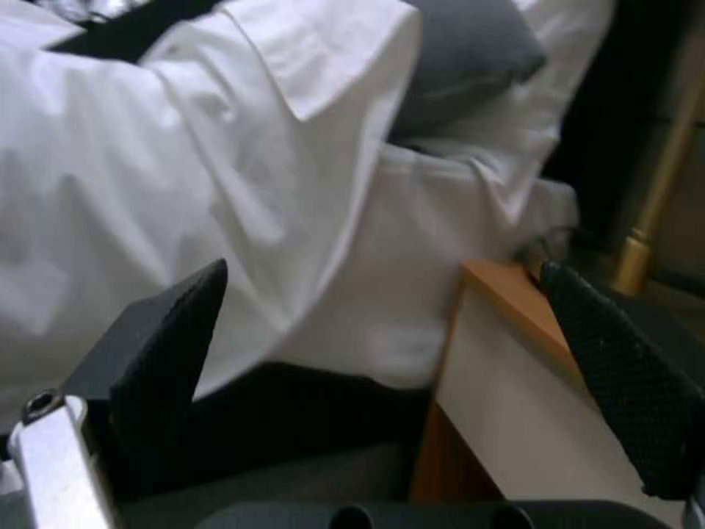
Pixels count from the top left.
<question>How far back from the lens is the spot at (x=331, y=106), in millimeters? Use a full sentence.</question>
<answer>Looking through the camera, the spot at (x=331, y=106) is about 286 millimeters away.</answer>
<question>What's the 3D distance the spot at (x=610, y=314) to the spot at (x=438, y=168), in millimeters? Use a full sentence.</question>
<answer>The 3D distance between the spot at (x=610, y=314) and the spot at (x=438, y=168) comes to 384 millimeters.</answer>
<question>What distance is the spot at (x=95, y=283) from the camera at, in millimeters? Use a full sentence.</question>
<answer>The z-distance from the camera to the spot at (x=95, y=283) is 273 millimeters.</answer>
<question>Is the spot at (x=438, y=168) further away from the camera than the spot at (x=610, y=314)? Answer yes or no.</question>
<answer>yes</answer>
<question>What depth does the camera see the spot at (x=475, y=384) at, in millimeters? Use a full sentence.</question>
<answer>The estimated depth of the spot at (x=475, y=384) from the camera is 472 millimeters.</answer>
